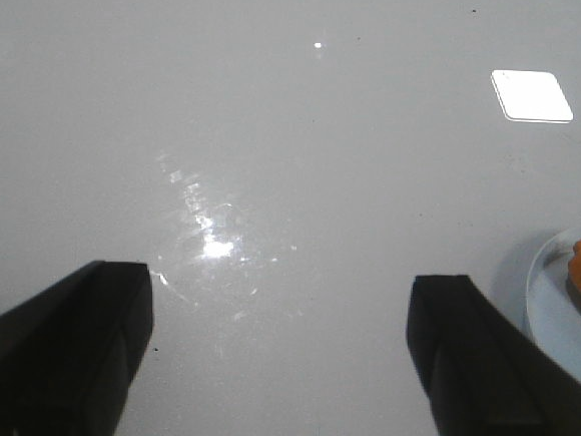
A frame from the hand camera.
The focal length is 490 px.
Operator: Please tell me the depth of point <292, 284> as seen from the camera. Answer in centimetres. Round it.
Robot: I'd estimate 37 cm.
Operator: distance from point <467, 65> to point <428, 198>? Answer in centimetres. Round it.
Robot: About 20 cm apart.
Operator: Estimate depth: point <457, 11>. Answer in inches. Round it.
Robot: It's roughly 23 in from the lens.
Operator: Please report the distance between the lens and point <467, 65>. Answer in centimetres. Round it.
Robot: Close to 54 cm.
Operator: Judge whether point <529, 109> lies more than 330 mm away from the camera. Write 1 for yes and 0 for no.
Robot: 1
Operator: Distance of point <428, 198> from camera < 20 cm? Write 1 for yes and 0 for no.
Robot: 0
